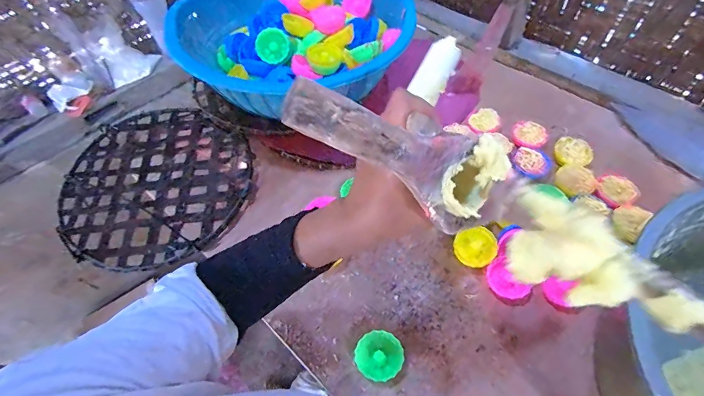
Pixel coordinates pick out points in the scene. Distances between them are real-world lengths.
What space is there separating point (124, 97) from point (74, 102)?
0.11m

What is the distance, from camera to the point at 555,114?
74.8 centimetres

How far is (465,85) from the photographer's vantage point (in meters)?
0.75

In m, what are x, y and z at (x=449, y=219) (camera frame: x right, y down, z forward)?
(0.069, 0.015, 0.259)

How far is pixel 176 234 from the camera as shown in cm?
59.9

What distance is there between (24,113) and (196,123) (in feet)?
1.51

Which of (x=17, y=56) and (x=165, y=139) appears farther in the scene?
(x=17, y=56)

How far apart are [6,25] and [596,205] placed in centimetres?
121.9

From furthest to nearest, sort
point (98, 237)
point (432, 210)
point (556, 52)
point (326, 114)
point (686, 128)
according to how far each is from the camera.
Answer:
point (556, 52) > point (686, 128) > point (98, 237) > point (432, 210) > point (326, 114)

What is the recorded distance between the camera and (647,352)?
350mm

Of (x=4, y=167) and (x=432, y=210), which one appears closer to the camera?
(x=432, y=210)

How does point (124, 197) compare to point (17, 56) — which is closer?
point (124, 197)

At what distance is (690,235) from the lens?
18.51 inches

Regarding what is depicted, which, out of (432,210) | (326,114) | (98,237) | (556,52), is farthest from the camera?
(556,52)

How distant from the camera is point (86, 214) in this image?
2.052ft

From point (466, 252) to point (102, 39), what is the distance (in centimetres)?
100.1

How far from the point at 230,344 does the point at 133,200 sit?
1.354ft

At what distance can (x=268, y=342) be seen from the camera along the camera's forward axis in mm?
435

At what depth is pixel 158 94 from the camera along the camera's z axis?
1008 millimetres

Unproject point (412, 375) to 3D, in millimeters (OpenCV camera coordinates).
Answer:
(79, 232, 479)

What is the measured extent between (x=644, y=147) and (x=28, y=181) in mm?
1310

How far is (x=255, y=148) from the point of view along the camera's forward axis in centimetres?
68.5

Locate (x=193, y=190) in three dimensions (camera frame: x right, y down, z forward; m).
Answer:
(-0.283, -0.014, 0.652)
